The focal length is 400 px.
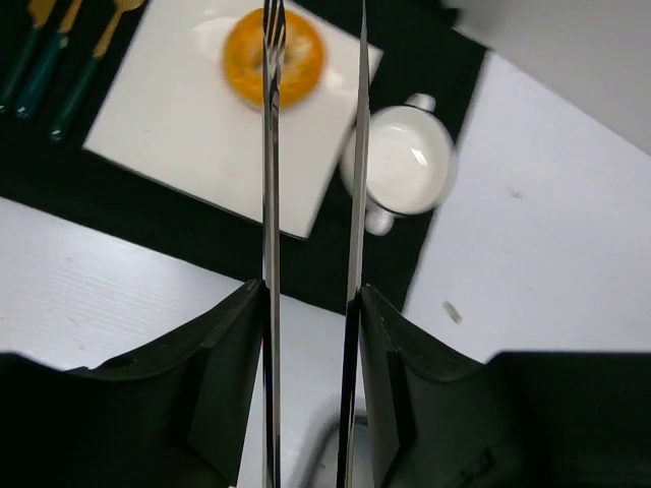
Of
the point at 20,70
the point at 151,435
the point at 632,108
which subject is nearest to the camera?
the point at 151,435

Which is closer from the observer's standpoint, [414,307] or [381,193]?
[381,193]

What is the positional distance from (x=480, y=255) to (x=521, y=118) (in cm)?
17.7

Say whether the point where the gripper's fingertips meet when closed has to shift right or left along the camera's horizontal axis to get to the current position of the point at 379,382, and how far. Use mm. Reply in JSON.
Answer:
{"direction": "right", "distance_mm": 18}

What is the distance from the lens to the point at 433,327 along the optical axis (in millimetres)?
461

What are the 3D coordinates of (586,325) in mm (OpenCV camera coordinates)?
(348, 104, 528)

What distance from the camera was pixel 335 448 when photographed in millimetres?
427

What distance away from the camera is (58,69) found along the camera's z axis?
0.33 metres

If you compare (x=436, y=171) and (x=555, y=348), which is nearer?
(x=436, y=171)

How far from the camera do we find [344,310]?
418 millimetres

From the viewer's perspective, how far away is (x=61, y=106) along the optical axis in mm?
330

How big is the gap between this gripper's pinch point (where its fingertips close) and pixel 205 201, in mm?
248

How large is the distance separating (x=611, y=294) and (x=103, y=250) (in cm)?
61.9

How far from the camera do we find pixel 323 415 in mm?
425

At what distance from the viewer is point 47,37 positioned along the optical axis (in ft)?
1.06

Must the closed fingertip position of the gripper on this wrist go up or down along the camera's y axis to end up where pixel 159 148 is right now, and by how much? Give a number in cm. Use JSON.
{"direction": "up", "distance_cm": 10.4}

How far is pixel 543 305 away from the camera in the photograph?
50.7cm

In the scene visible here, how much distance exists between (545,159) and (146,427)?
553 millimetres

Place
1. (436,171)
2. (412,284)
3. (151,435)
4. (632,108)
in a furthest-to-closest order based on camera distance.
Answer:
(632,108) → (412,284) → (436,171) → (151,435)

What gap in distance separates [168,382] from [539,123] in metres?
0.55

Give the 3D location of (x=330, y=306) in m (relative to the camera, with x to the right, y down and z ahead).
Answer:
(0.005, 0.061, 0.413)

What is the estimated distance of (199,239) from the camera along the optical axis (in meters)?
0.37

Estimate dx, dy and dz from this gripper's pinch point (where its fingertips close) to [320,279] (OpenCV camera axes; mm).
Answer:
(1, 15, 259)

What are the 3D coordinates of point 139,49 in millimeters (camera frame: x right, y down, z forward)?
(-161, -172, 343)

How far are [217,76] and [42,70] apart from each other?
13.9 cm

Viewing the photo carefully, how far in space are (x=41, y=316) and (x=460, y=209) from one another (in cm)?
43.7

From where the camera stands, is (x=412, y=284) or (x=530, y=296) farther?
(x=530, y=296)
